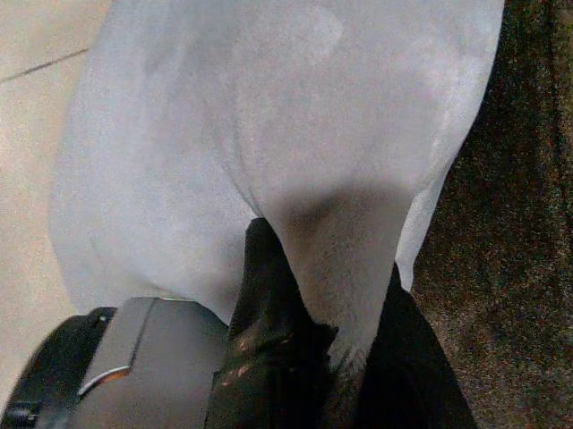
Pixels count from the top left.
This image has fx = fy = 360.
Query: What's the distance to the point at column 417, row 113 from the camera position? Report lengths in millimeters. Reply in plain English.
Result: It's roughly 70 mm from the lens.
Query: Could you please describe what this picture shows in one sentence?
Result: A gripper with black fingers is closed around part of a pale grey, soft-looking fabric item, with a light surface on the left and a dark, textured surface on the right.
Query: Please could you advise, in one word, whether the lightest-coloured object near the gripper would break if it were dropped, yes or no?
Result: No
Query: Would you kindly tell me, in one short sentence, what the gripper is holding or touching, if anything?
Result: It is pinching a pale grey fabric item between its fingers.
